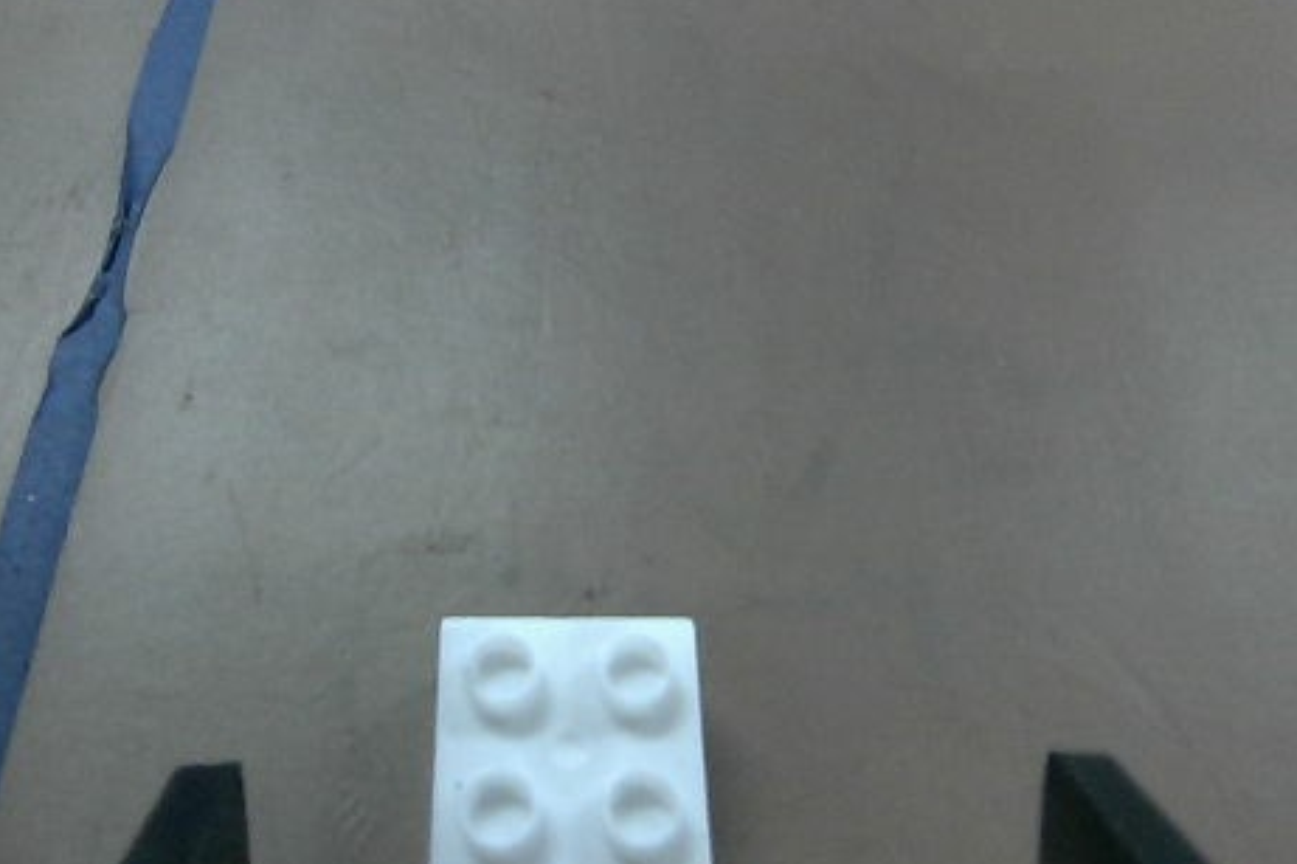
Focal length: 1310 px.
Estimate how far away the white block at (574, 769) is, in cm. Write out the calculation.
Actual size ≈ 3.1 cm
Edges: (435, 767), (702, 771)
Size in pixels = sqrt((702 - 435)^2 + (771 - 767)^2) = 267 px
Depth = focal length * actual size / size in pixels = 1310 * 3.1 / 267 = 15.2 cm
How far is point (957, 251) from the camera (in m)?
0.219
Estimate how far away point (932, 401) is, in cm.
20.2
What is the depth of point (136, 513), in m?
0.192
